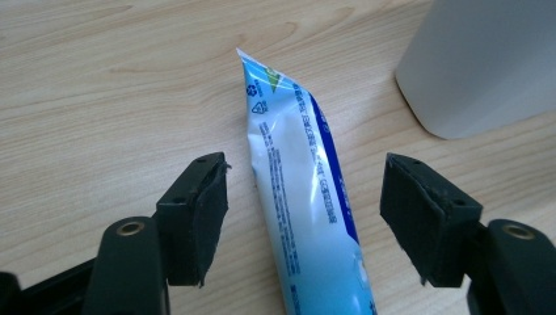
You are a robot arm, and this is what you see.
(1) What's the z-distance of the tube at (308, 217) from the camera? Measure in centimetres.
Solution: roughly 13.5 cm
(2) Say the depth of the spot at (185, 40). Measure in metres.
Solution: roughly 0.212 m
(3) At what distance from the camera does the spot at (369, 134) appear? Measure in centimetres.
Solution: roughly 18.8 cm
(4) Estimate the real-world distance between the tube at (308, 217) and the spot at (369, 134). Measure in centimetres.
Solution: roughly 8.3 cm
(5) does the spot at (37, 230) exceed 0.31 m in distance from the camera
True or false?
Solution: false
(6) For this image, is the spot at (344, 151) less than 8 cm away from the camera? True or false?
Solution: false
